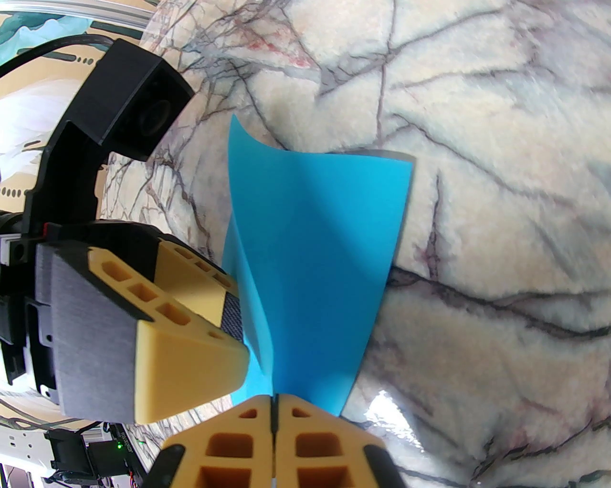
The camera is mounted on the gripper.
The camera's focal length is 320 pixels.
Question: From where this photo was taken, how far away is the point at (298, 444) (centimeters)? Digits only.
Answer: 7

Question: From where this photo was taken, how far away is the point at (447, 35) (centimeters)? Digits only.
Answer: 8

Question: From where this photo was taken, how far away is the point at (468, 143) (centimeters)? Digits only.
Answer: 8

